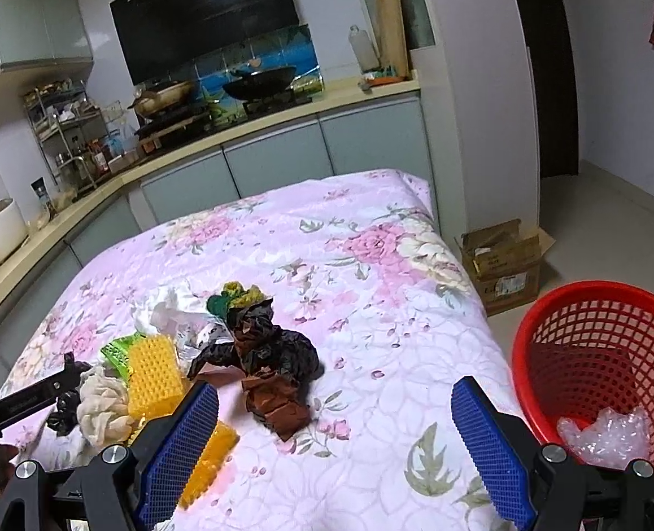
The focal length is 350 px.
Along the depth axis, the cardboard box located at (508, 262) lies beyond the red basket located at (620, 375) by 79.0 cm.
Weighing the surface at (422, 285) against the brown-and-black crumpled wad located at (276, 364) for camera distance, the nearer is the brown-and-black crumpled wad located at (276, 364).
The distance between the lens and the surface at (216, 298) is 32.0 cm.
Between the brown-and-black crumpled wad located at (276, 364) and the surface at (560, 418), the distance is 32.0 cm.
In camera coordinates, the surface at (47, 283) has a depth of 69.4 cm.
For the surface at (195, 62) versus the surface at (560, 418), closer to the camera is the surface at (560, 418).
